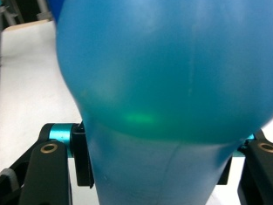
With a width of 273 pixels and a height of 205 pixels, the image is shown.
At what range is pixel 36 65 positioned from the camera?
414 mm

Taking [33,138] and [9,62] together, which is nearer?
[33,138]

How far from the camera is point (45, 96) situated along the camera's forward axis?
1.128 ft

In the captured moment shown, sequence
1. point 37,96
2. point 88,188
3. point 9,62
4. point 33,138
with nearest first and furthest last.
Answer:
point 88,188
point 33,138
point 37,96
point 9,62

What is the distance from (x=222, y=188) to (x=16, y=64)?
18.26 inches

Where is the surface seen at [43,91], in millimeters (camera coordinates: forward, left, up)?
(351, 179, 20)

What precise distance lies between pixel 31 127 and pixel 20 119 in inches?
1.19

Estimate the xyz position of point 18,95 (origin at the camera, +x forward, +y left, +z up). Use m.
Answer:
(0.344, 0.223, 0.013)

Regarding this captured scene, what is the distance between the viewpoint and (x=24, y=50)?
18.21 inches

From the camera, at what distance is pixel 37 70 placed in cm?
40.1

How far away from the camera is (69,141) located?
0.081m

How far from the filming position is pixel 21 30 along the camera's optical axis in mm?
543

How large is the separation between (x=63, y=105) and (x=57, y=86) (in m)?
0.056

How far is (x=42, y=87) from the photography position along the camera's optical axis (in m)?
0.361

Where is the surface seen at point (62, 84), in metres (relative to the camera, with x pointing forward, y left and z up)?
(0.369, 0.148, 0.037)

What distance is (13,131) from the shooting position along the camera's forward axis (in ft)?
0.936

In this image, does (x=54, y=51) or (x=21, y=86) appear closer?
(x=21, y=86)

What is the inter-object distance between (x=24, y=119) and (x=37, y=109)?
0.027 metres

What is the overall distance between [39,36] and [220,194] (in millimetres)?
557

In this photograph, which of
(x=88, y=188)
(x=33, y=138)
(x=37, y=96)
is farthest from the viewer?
(x=37, y=96)

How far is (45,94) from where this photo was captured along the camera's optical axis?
346 mm

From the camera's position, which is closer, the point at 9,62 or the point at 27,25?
the point at 9,62

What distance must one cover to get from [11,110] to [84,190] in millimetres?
203
